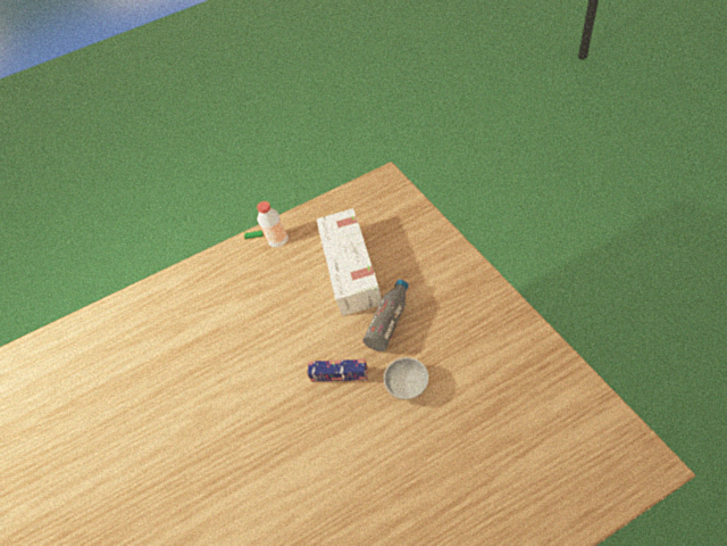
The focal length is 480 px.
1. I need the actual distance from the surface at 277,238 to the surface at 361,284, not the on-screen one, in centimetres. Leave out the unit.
31
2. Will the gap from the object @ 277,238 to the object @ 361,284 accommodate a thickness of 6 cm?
yes
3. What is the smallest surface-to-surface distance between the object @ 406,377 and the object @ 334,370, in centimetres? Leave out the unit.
4
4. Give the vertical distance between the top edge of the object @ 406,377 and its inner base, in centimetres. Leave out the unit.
2
